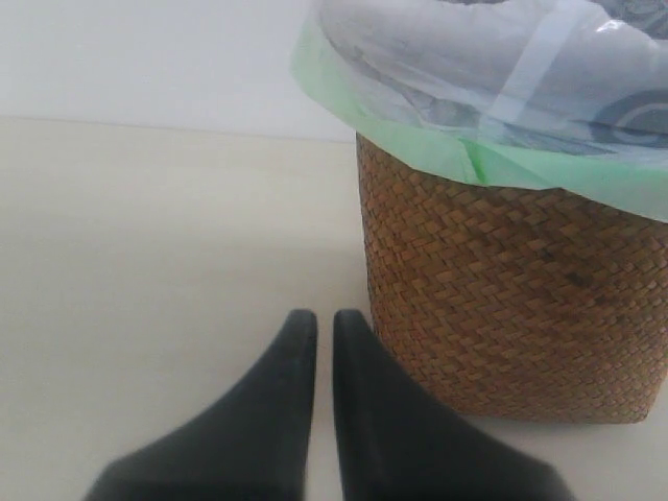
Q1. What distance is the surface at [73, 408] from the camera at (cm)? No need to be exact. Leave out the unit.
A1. 32

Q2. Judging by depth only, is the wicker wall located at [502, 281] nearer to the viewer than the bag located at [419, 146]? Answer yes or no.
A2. no

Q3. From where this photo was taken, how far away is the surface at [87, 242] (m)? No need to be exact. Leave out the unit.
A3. 0.46

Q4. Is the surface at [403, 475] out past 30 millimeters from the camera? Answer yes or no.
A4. yes

